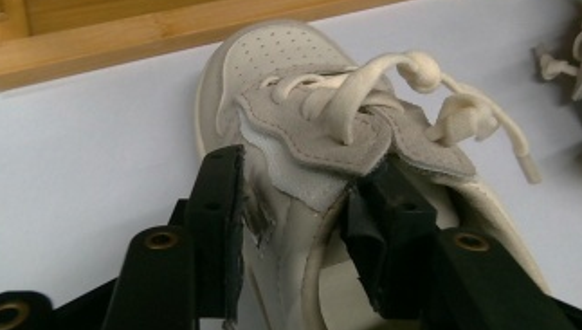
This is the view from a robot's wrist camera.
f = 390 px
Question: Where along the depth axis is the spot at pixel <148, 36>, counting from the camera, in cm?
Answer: ~18.3 centimeters

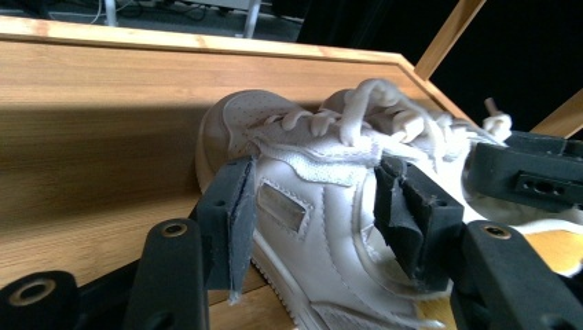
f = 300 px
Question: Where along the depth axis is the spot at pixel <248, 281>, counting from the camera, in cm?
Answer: ~12.9 centimeters

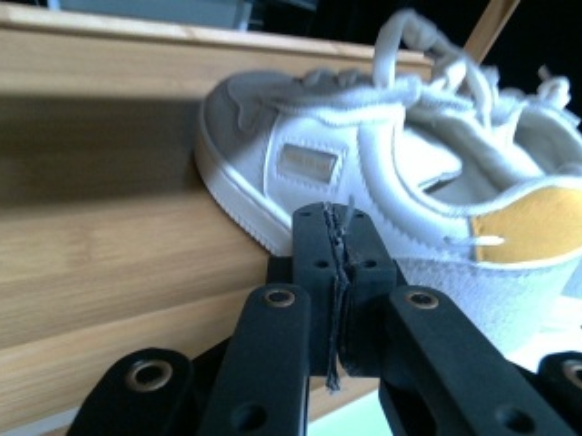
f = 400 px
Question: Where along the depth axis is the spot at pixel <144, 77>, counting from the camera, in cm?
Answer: ~21.7 centimeters

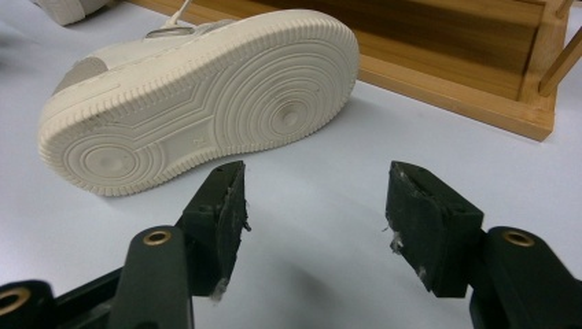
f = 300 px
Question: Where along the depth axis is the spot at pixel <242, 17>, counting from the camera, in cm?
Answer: ~29.2 centimeters

